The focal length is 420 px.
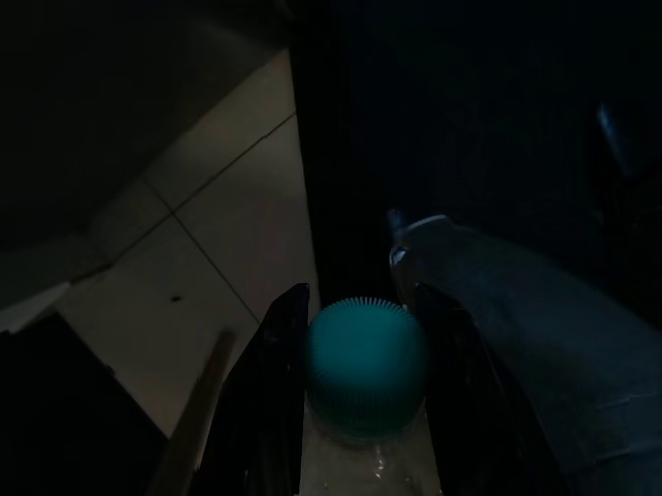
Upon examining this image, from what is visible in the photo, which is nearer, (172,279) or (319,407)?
(319,407)

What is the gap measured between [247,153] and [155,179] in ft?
0.498

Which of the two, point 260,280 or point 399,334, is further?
point 260,280

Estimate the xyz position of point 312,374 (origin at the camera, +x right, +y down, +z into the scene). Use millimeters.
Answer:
(-4, 26, 84)

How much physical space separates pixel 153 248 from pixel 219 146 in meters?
0.201

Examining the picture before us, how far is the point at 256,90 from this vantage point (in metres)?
0.578

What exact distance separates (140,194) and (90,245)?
0.121m

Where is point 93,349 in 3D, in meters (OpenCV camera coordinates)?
(-0.418, 0.180, 0.724)

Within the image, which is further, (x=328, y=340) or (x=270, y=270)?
(x=270, y=270)

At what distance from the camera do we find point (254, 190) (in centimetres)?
61.8

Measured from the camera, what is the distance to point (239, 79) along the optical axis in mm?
560

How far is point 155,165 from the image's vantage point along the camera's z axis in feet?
2.038

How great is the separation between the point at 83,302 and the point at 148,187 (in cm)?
24.4

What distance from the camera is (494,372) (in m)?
0.070

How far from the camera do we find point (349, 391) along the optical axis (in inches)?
3.16

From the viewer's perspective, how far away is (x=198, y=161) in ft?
2.019

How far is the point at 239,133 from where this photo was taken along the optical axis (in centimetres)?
59.8

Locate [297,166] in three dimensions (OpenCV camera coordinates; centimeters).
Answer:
(-4.8, -11.8, 60.0)

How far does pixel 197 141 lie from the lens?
1.990 feet

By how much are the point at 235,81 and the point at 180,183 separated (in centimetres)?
17.6

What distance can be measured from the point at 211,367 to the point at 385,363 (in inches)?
26.38
